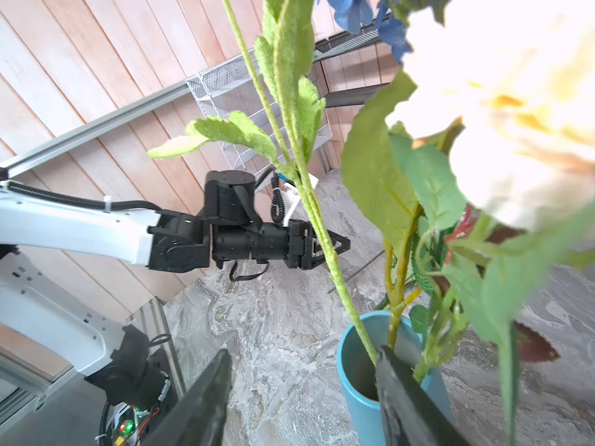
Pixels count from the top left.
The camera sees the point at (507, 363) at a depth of 0.062 m.
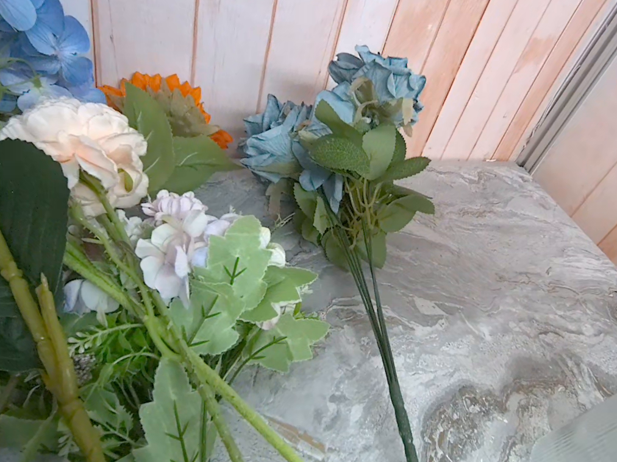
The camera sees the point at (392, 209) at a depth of 0.390 m.
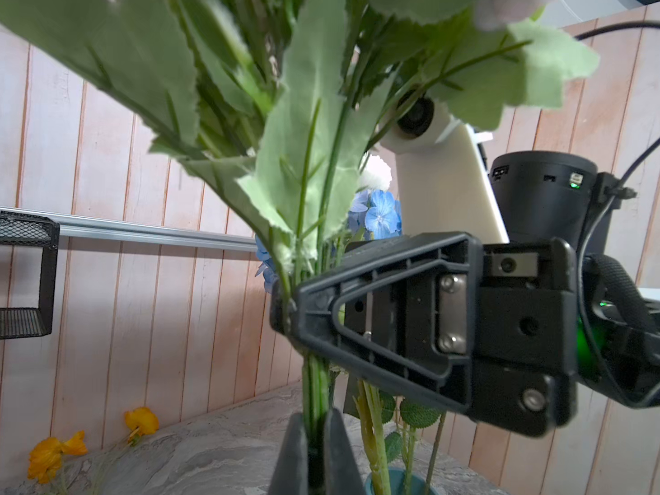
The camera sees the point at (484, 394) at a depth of 0.119 m.
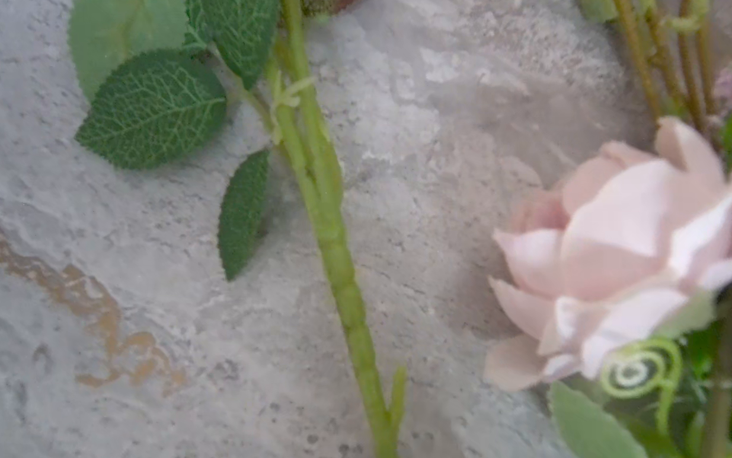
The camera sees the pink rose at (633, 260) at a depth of 0.061 m.
